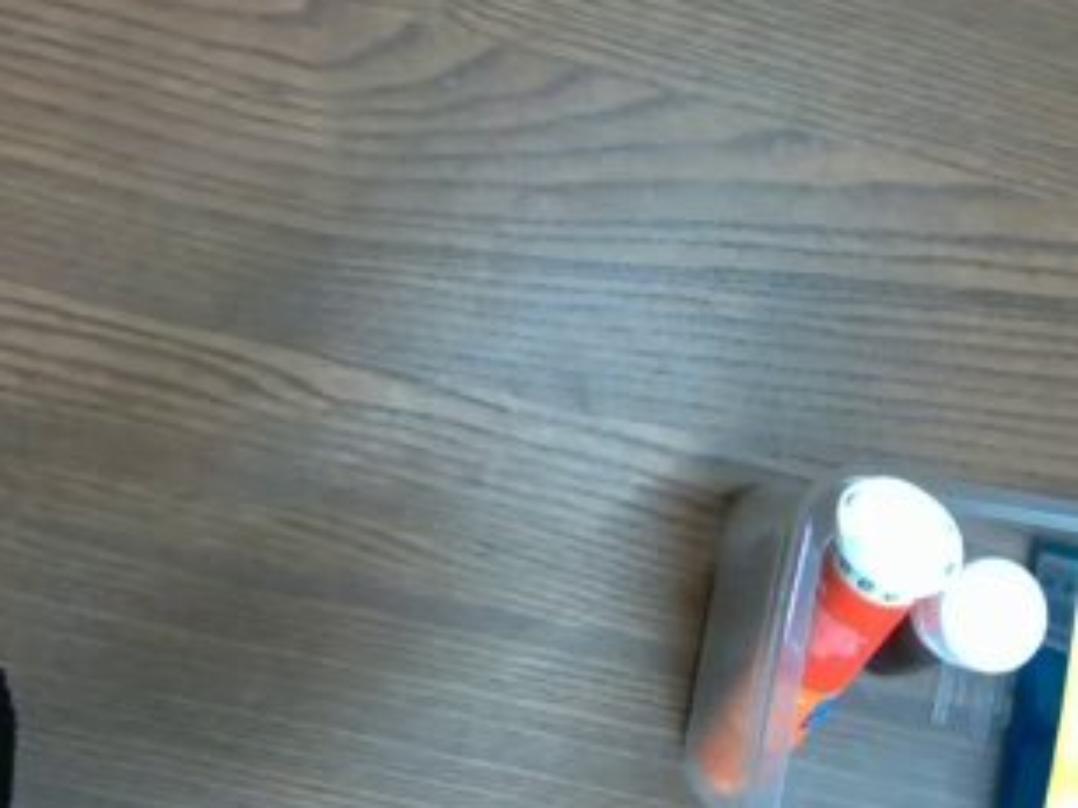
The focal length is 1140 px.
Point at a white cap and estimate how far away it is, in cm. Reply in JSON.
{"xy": [978, 624], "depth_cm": 29.4}
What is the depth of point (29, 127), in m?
0.375
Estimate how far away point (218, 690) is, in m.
0.373
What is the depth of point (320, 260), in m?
0.387
